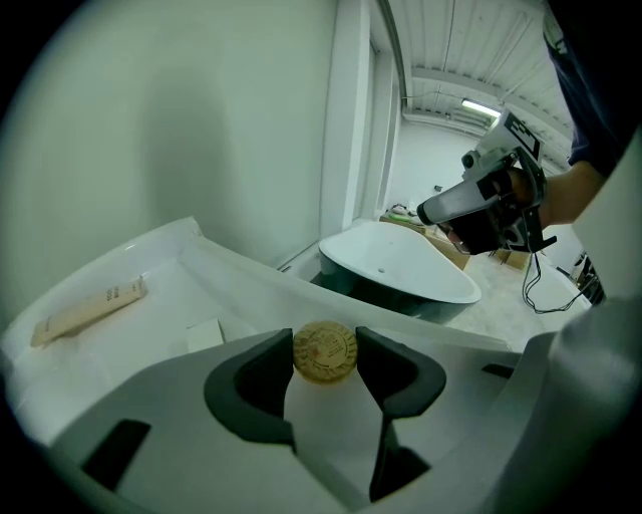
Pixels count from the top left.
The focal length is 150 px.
quick check: the cap seen at (323,351) or the spot at (211,184) closer to cam? Answer in a sentence.
Answer:
Comparing the cap seen at (323,351) and the spot at (211,184), the smaller distance from the camera belongs to the cap seen at (323,351).
How much distance separates the camera from the spot at (345,192)? Measure in centimetres. Roughly is fine. Answer in a sentence.
Answer:
The range from the camera to the spot at (345,192) is 85 cm.
is the spot at (392,126) nearer to camera compared to the spot at (344,133)
Return a boolean.
Answer:
False
what depth is the spot at (350,339) at
Measure in centimetres. Roughly is fine. Answer in a sentence.
Answer:
The photo places the spot at (350,339) at a depth of 9 cm.
For my depth test, please say which of the spot at (323,164) and the spot at (379,226) is the farther object. Answer in a sentence.
Answer:
Of the spot at (323,164) and the spot at (379,226), the one with the larger depth is the spot at (379,226).
Find the distance between the cap seen at (323,351) and the spot at (323,164). Measure in centimetres. Roughly is fine. Answer in a sentence.
Answer:
A straight line from the cap seen at (323,351) to the spot at (323,164) would be 95 cm long.
The spot at (350,339) from the spot at (392,126), distance? Measure in centimetres. Roughly is fine. Answer in a sentence.
Answer:
Measured point to point, the spot at (350,339) and the spot at (392,126) are 282 cm apart.
